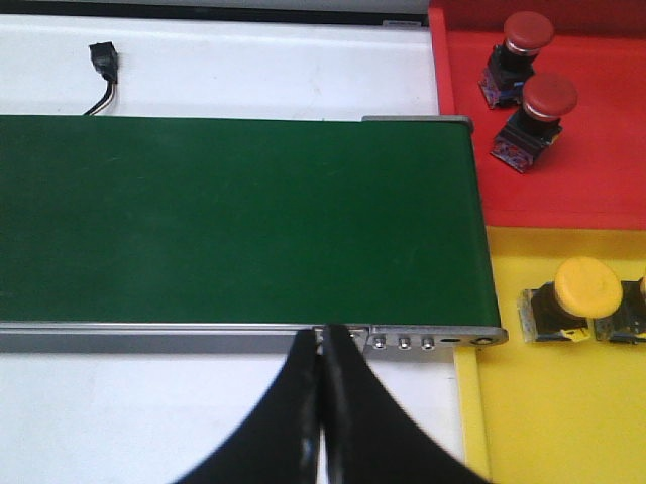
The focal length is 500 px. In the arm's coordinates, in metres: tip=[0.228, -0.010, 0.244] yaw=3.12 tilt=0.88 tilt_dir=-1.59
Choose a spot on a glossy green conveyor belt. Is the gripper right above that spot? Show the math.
Glossy green conveyor belt: at (137, 219)
Where the gripper would land: (334, 460)
Gap right in the image ~ -0.120 m
Gap up in the image ~ 0.132 m
Image right, in the arm's axes = (cos(yaw), sin(yaw)) = (cos(3.12), sin(3.12)) = (-1.000, 0.022)
Image up, in the arm's axes = (-sin(yaw), cos(yaw)) = (-0.022, -1.000)
Move = gap right * image right + gap up * image up = -0.120 * (-1.000, 0.022) + 0.132 * (-0.022, -1.000) = (0.117, -0.135) m
Goal = tip + move = (0.228, -0.010) + (0.117, -0.135) = (0.345, -0.145) m
Distance to move = sqrt(0.117**2 + (-0.135)**2) = 0.179 m
Lined up (within 0.02 m)? 0.179 >= 0.02, so no
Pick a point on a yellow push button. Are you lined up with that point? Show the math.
Yellow push button: at (588, 291)
Where the gripper would land: (334, 460)
Gap right in the image ~ 0.149 m
Gap up in the image ~ 0.080 m
Image right, in the arm's axes = (cos(yaw), sin(yaw)) = (cos(3.12), sin(3.12)) = (-1.000, 0.022)
Image up, in the arm's axes = (-sin(yaw), cos(yaw)) = (-0.022, -1.000)
Move = gap right * image right + gap up * image up = 0.149 * (-1.000, 0.022) + 0.080 * (-0.022, -1.000) = (-0.151, -0.077) m
Goal = tip + move = (0.228, -0.010) + (-0.151, -0.077) = (0.077, -0.087) m
Distance to move = sqrt((-0.151)**2 + (-0.077)**2) = 0.169 m
Lined up (within 0.02 m)? 0.169 >= 0.02, so no
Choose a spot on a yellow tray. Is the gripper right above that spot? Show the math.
Yellow tray: at (555, 415)
Where the gripper would land: (334, 460)
Gap right in the image ~ 0.145 m
Gap up in the image ~ 0.025 m
Image right, in the arm's axes = (cos(yaw), sin(yaw)) = (cos(3.12), sin(3.12)) = (-1.000, 0.022)
Image up, in the arm's axes = (-sin(yaw), cos(yaw)) = (-0.022, -1.000)
Move = gap right * image right + gap up * image up = 0.145 * (-1.000, 0.022) + 0.025 * (-0.022, -1.000) = (-0.146, -0.022) m
Goal = tip + move = (0.228, -0.010) + (-0.146, -0.022) = (0.082, -0.032) m
Distance to move = sqrt((-0.146)**2 + (-0.022)**2) = 0.148 m
Lined up (within 0.02 m)? 0.148 >= 0.02, so no
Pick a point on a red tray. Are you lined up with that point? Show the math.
Red tray: at (586, 184)
Where the gripper would land: (334, 460)
Gap right in the image ~ 0.211 m
Gap up in the image ~ 0.204 m
Image right, in the arm's axes = (cos(yaw), sin(yaw)) = (cos(3.12), sin(3.12)) = (-1.000, 0.022)
Image up, in the arm's axes = (-sin(yaw), cos(yaw)) = (-0.022, -1.000)
Move = gap right * image right + gap up * image up = 0.211 * (-1.000, 0.022) + 0.204 * (-0.022, -1.000) = (-0.215, -0.199) m
Goal = tip + move = (0.228, -0.010) + (-0.215, -0.199) = (0.013, -0.209) m
Distance to move = sqrt((-0.215)**2 + (-0.199)**2) = 0.293 m
Lined up (within 0.02 m)? 0.293 >= 0.02, so no
